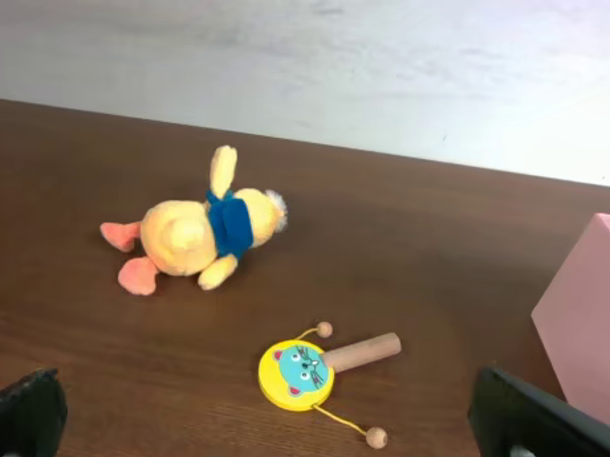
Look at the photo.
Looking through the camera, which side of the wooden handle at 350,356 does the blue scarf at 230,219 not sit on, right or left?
right

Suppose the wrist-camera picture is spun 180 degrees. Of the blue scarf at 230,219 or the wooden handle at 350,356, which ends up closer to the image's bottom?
the blue scarf

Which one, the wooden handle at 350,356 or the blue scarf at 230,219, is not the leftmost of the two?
the wooden handle

